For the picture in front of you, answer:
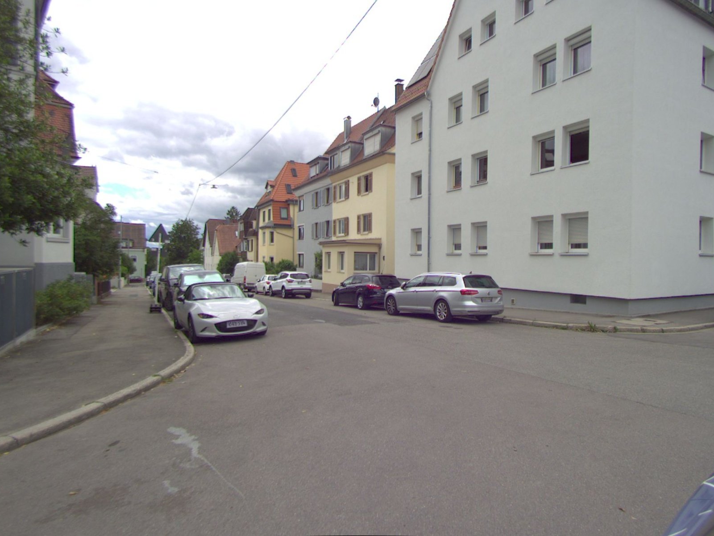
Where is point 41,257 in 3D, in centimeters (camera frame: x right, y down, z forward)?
(-1010, -33, 1429)

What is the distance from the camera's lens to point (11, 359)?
23.3 ft

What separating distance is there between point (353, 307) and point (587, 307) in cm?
870

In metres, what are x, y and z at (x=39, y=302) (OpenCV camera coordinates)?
(-7.93, 0.82, 11.16)

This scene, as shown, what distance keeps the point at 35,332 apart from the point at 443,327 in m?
9.31

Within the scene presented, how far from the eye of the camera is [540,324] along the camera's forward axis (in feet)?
40.2

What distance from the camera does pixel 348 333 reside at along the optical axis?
1024 centimetres

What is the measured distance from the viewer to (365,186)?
34.5 meters

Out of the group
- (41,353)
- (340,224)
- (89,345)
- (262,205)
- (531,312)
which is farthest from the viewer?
(262,205)

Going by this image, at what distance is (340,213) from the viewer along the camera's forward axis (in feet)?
124

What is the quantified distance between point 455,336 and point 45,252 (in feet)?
43.4

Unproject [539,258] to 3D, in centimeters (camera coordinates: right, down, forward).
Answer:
(646, -32, 1560)

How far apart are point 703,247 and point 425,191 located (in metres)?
11.2

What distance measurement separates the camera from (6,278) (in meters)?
7.56

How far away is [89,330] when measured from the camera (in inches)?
433

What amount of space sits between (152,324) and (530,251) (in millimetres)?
12724

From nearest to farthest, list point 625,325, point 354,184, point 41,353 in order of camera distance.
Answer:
point 41,353
point 625,325
point 354,184

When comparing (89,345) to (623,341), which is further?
(623,341)

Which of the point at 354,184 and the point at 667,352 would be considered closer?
the point at 667,352

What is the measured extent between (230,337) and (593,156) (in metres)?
11.9

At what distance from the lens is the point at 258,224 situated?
6337 centimetres

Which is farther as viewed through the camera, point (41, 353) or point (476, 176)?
point (476, 176)

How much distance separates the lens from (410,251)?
2309 centimetres
